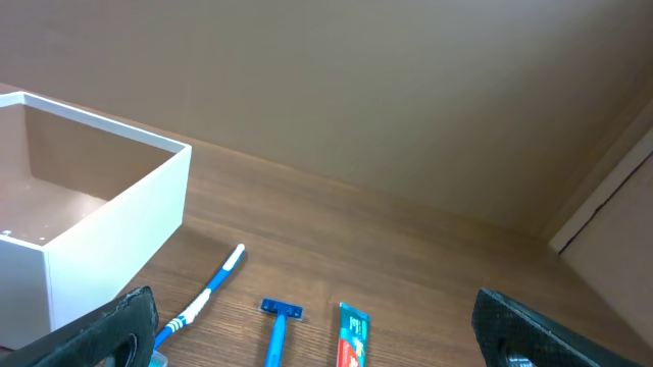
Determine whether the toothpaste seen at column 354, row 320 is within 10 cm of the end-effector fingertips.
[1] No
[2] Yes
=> 1
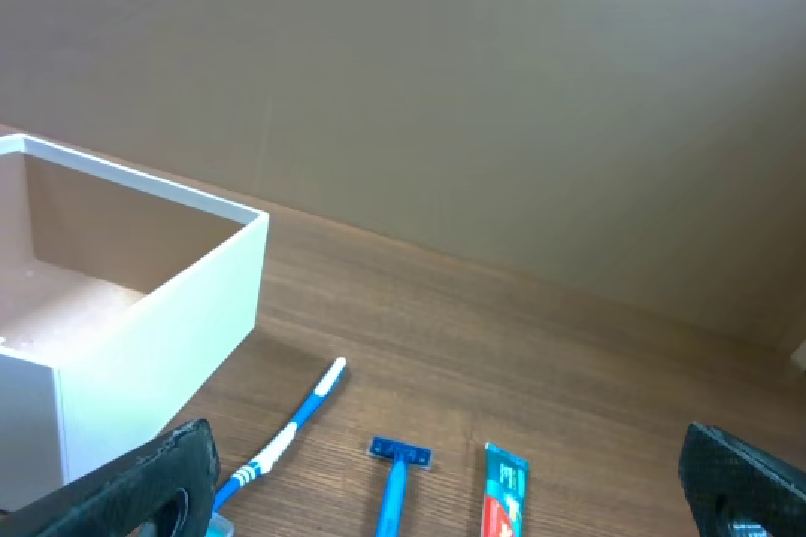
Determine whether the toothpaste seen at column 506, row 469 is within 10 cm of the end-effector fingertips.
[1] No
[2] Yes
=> 1
